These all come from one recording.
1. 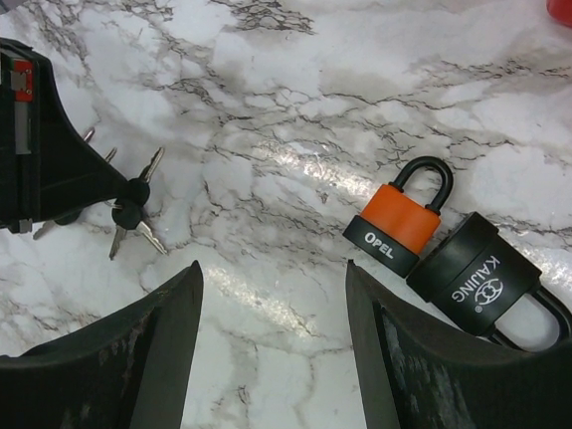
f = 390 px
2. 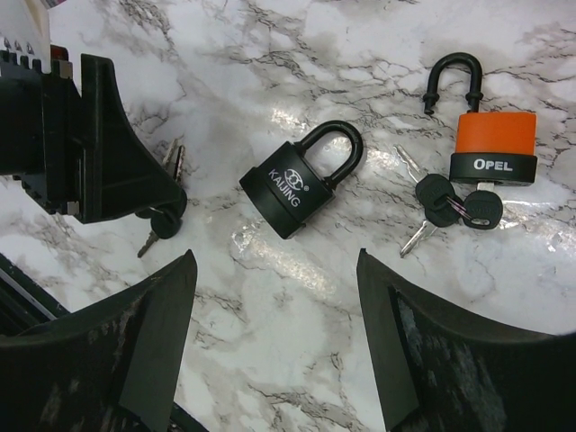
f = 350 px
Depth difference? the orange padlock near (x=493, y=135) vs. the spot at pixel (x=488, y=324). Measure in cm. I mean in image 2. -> About 12.9 cm
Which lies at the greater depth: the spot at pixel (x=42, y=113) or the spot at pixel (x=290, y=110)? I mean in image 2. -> The spot at pixel (x=290, y=110)
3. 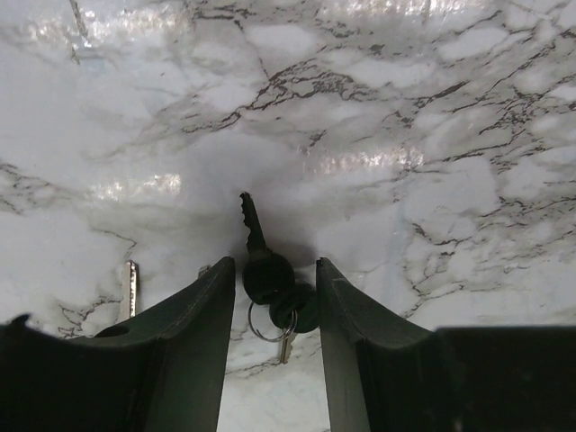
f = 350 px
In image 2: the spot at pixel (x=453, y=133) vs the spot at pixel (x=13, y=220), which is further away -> The spot at pixel (x=13, y=220)
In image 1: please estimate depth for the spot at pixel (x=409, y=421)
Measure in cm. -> About 7.1 cm
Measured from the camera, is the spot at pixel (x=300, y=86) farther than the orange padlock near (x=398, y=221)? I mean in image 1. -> Yes
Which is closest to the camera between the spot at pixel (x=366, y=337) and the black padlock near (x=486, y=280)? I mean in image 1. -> The spot at pixel (x=366, y=337)
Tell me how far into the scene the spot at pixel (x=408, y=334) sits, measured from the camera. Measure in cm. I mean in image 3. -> About 7.1 cm
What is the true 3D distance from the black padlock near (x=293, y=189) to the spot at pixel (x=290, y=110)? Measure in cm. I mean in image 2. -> About 6.9 cm
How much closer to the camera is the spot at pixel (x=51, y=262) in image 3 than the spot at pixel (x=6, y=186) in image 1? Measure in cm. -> 6.6 cm
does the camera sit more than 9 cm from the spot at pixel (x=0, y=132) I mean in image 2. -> Yes
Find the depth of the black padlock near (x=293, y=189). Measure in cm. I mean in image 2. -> About 24.6 cm
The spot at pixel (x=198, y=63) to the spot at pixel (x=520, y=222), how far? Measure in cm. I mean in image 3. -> About 15.3 cm
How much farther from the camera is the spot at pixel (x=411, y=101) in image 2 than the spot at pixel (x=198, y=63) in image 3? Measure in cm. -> 12.8 cm
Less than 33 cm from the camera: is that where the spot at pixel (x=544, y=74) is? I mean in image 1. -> Yes
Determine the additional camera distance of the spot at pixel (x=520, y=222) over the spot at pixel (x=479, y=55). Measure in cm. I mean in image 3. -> About 3.6 cm
